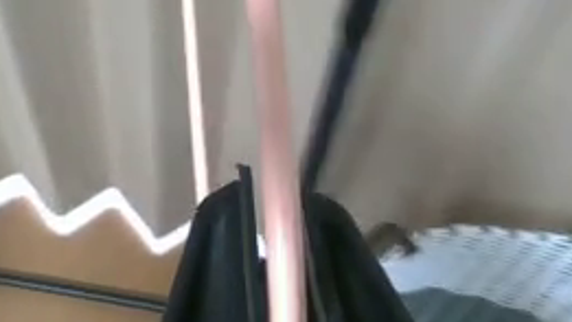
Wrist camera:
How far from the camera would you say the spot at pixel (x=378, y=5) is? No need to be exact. approx. 49 cm
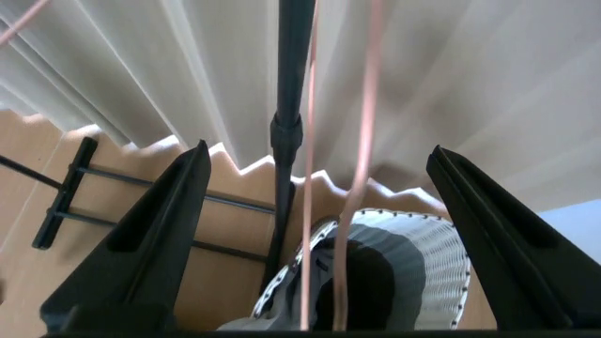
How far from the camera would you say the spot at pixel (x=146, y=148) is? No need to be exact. approx. 114 cm
